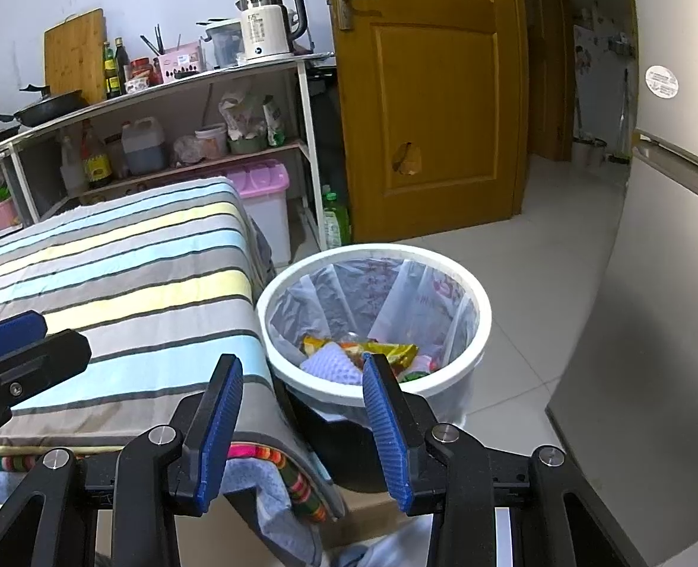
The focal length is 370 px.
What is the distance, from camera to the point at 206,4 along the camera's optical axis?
105.5cm

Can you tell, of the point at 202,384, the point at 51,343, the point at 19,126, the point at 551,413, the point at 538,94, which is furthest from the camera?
the point at 538,94

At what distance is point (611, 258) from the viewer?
0.49 metres

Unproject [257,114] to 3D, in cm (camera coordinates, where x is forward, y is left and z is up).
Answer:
(122.4, 32.4, 62.8)

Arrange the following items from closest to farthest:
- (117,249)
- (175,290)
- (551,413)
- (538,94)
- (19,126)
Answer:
(175,290) < (117,249) < (551,413) < (19,126) < (538,94)

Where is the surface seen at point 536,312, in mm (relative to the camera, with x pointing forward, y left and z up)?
(1055, -600, -93)

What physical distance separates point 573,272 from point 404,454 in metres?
1.43

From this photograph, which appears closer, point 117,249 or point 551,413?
point 117,249

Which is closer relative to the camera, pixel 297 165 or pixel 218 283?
pixel 218 283

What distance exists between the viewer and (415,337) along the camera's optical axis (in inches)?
18.95

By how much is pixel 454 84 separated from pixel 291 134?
0.68 metres

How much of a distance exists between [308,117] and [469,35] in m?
0.71

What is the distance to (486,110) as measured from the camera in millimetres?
1248

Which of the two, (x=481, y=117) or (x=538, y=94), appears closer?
(x=481, y=117)

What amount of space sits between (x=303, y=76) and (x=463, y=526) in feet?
3.64

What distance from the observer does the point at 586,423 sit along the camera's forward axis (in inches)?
22.70

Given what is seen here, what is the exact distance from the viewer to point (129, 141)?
111.9cm

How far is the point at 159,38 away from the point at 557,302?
63.37 inches

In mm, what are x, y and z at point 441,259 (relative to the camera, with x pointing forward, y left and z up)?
(433, -112, 28)

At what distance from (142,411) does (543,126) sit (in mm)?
2900

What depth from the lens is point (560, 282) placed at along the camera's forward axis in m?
1.18

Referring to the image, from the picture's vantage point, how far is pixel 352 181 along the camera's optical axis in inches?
49.36

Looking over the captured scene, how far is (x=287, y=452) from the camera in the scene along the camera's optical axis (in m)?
0.22
